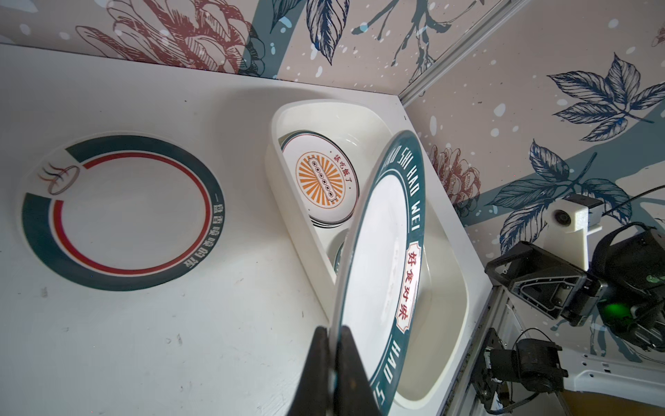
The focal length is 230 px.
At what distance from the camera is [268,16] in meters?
0.40

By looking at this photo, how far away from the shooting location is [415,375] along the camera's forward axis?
371 millimetres

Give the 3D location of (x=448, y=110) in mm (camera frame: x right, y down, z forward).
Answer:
(408, -301, 816)

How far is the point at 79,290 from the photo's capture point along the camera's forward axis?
0.752 ft

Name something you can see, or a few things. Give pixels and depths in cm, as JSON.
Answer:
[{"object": "green-lettered plate", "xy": [381, 259], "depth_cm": 18.1}, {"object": "green-and-red ringed plate", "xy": [118, 212], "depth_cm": 26.4}]

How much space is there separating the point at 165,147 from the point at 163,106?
7.2cm

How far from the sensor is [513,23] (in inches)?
25.64

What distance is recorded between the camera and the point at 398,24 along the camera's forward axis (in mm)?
564

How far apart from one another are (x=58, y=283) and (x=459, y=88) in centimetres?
97.9

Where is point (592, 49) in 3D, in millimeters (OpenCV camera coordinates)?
(626, -342, 558)

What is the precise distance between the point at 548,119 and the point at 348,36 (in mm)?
582

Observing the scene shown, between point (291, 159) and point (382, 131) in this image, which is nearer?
point (291, 159)

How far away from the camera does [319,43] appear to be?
503 millimetres

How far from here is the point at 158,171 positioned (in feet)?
0.99

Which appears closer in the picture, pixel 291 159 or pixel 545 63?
pixel 291 159

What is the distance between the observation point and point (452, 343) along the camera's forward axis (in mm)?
412

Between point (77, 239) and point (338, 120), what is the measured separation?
0.42m

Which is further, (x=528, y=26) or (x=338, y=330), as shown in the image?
(x=528, y=26)
